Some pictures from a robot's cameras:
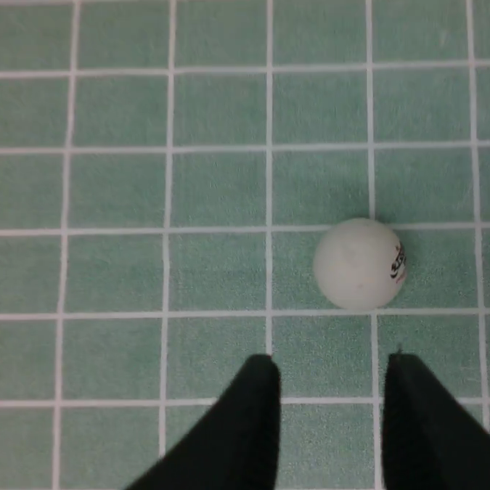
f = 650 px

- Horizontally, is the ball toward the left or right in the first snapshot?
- right
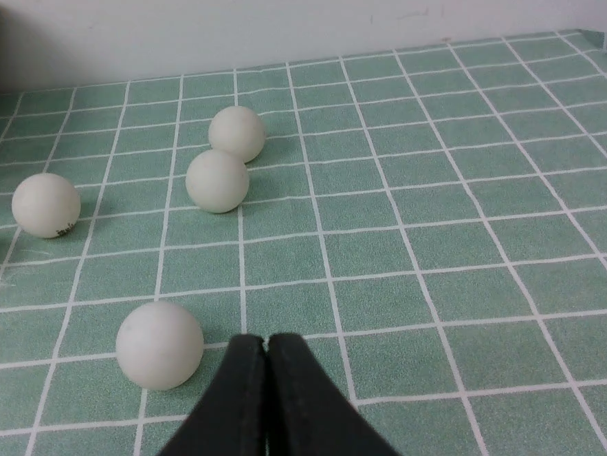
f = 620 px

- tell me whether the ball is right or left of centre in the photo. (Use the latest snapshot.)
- left
